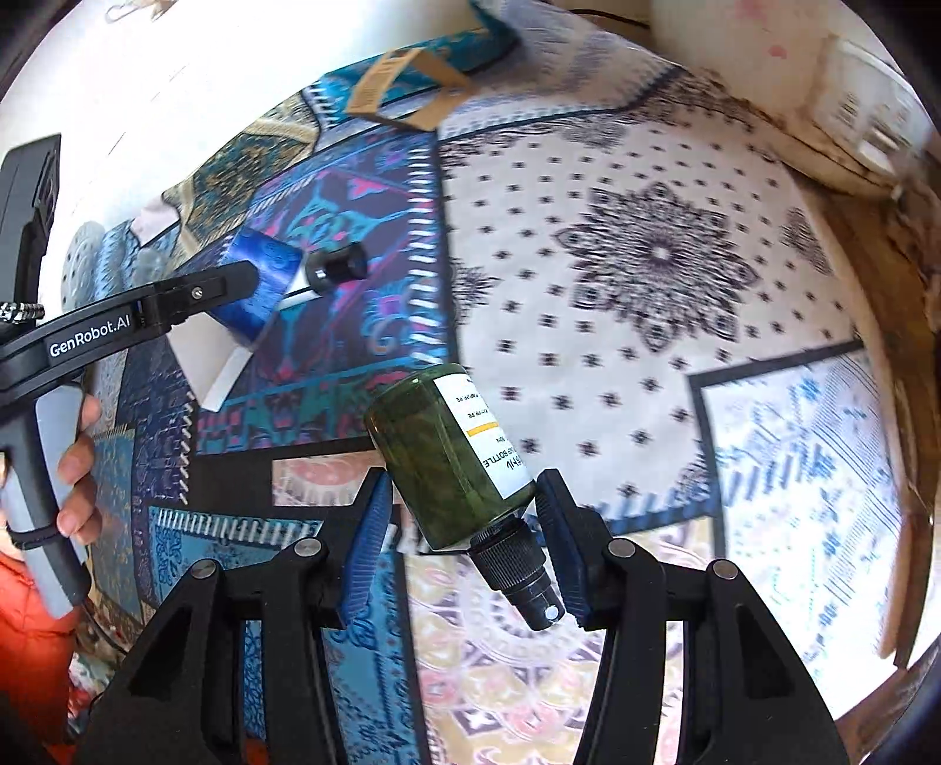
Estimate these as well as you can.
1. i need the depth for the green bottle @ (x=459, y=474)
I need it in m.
about 0.104m
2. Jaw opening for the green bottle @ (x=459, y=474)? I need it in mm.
about 38mm
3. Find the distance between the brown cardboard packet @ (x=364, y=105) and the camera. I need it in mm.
about 183mm
